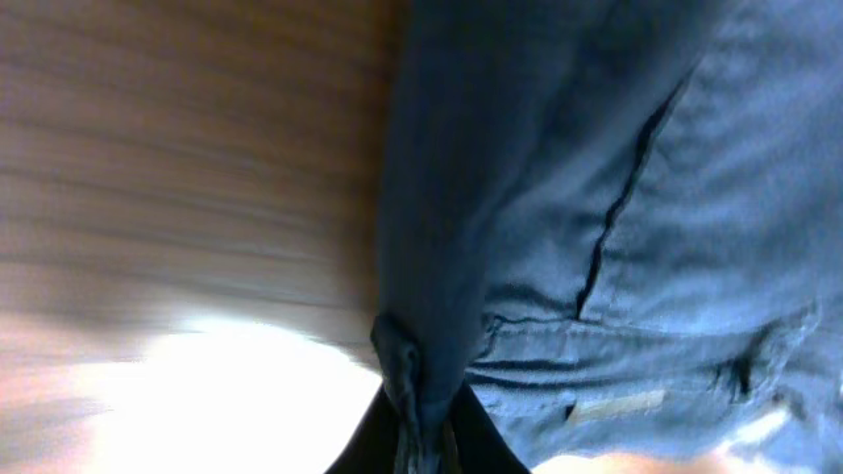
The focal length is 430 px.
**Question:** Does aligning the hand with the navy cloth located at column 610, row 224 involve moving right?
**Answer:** yes

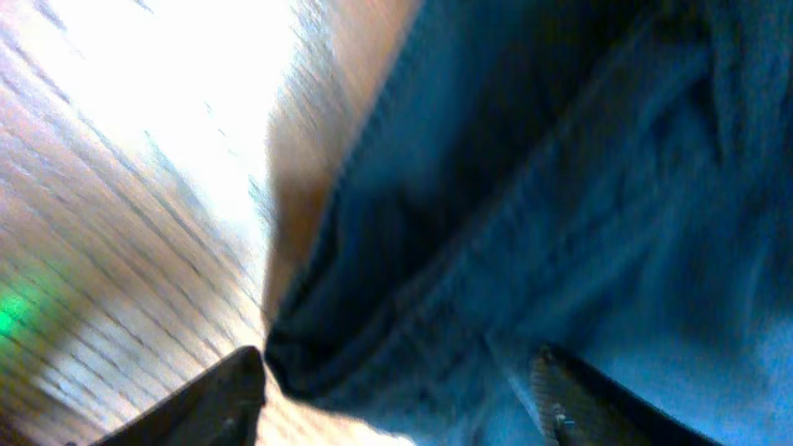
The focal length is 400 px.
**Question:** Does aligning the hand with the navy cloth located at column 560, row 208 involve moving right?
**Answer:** yes

